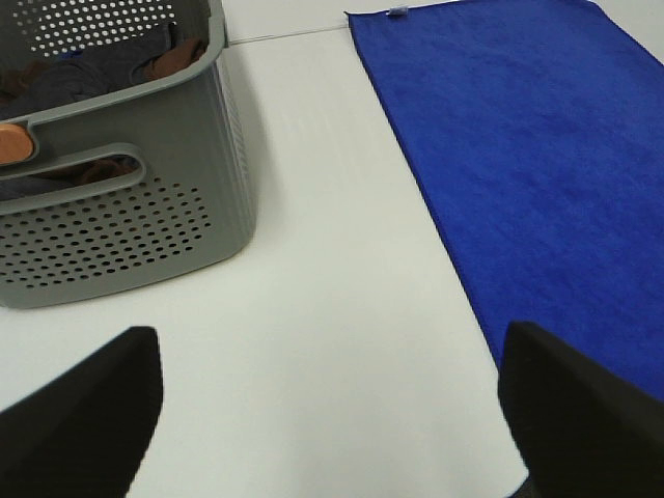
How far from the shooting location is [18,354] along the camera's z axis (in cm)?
40.7

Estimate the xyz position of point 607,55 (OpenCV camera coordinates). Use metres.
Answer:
(0.337, -0.208, 0.628)

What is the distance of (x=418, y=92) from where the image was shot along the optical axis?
600 millimetres

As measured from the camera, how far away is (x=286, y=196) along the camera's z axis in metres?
0.50

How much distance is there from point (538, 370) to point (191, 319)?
0.36 m

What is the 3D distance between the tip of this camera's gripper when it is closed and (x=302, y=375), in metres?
0.28

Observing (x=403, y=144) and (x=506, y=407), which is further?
(x=403, y=144)

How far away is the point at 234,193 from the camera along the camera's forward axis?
40.8 centimetres

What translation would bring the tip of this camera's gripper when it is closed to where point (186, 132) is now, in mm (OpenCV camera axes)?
(-93, -93, 212)

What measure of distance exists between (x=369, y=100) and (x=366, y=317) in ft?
0.95

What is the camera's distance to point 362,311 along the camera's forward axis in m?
0.42

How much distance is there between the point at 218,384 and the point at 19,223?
0.18 meters

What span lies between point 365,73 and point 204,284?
34.2 cm

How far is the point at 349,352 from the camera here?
1.293ft

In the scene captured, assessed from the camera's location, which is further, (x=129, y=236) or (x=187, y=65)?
(x=187, y=65)

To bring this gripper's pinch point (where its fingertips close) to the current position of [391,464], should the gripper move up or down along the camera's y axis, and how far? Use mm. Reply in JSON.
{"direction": "down", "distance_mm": 126}

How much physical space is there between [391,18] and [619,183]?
0.38 m

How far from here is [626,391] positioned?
0.09 meters

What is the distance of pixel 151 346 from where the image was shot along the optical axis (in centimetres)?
11.3

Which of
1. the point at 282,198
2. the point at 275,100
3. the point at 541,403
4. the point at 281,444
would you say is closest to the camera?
the point at 541,403

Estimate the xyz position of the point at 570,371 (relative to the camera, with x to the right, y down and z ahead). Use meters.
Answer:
(0.043, 0.026, 0.093)

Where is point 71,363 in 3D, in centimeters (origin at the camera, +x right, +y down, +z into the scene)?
(-20.0, 10.6, 40.0)

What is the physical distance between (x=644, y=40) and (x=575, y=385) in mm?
706

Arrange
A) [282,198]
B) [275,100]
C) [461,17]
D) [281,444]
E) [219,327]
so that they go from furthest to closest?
[461,17], [275,100], [282,198], [219,327], [281,444]

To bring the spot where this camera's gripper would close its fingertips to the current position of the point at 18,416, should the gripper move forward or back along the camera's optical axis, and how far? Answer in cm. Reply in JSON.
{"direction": "back", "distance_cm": 4.2}

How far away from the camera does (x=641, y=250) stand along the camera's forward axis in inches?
17.34

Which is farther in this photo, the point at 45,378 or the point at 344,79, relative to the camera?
the point at 344,79
